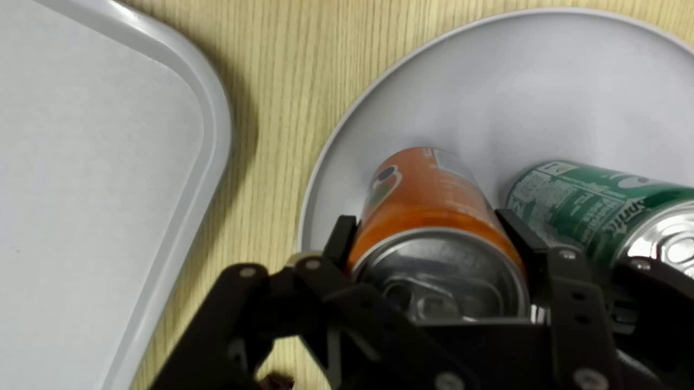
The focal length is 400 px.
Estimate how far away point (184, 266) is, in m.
0.245
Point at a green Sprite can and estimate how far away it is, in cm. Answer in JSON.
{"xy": [615, 213], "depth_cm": 13.8}
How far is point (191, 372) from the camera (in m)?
0.079
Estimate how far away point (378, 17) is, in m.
0.214
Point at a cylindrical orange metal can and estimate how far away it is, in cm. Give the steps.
Pixel: (435, 255)
Endpoints: (355, 241), (502, 228)
Span in the image = sqrt((502 - 355)**2 + (241 - 228)**2) = 148 px
Physical span ~ 4.8 cm
Depth = focal length * physical span / span in the image = 400 * 4.8 / 148 = 13.0 cm
